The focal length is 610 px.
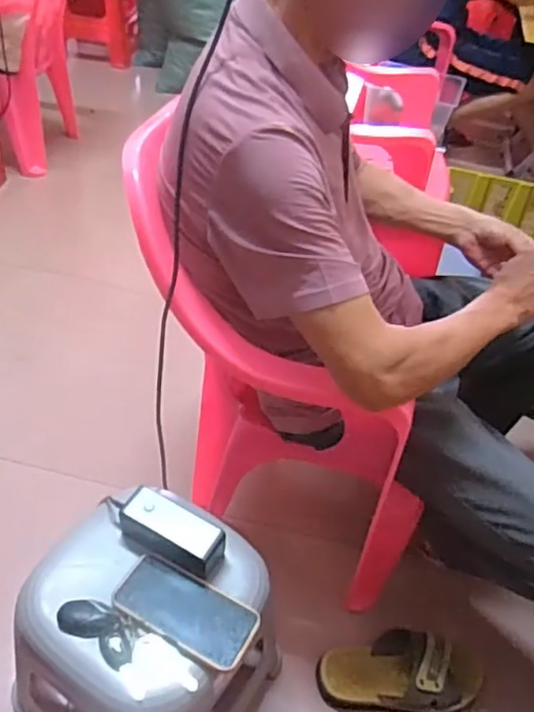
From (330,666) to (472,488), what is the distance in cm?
39.0

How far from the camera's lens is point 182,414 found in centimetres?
143.2

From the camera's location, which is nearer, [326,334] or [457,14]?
[326,334]

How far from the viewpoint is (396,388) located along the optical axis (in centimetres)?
68.4

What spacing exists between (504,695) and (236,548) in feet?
1.74

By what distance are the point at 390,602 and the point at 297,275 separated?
0.67 metres

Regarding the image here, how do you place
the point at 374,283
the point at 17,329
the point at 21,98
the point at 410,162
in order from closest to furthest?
1. the point at 374,283
2. the point at 410,162
3. the point at 17,329
4. the point at 21,98

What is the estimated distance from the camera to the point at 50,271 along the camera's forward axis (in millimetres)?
1818

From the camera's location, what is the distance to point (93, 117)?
8.078 ft

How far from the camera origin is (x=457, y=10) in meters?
2.20

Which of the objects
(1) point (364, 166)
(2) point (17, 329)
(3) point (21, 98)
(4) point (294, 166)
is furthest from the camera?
(3) point (21, 98)

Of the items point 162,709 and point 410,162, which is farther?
point 410,162

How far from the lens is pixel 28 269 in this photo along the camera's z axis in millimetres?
1785

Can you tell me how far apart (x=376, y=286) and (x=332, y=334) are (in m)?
0.23

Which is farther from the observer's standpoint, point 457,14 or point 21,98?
point 457,14

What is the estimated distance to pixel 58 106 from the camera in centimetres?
224.9

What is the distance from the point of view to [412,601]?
3.462ft

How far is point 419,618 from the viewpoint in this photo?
1042 millimetres

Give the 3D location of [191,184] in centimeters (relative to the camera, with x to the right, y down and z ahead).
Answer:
(-8.6, -19.4, 69.4)

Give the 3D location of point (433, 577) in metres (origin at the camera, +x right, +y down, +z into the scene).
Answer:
(0.293, 0.390, 1.072)

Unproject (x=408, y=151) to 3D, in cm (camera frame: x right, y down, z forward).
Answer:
(31.3, -45.4, 137.5)

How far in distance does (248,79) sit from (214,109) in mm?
53

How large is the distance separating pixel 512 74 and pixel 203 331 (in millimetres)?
1962
